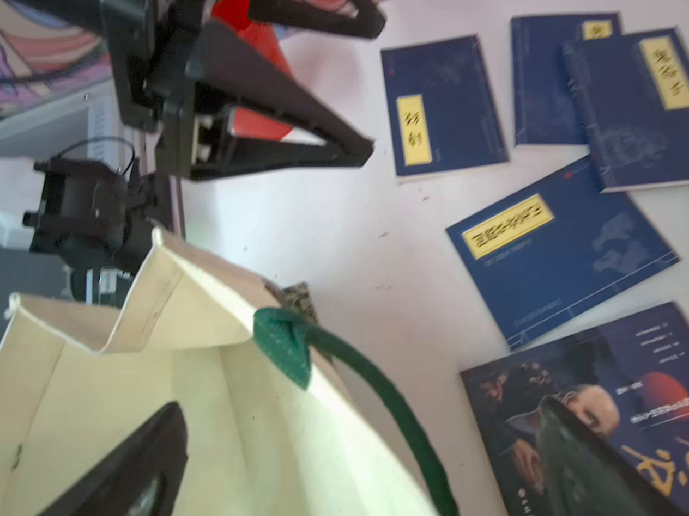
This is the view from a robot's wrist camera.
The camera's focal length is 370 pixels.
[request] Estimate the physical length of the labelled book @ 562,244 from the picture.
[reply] 192mm
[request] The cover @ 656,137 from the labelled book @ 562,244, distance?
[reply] 158mm
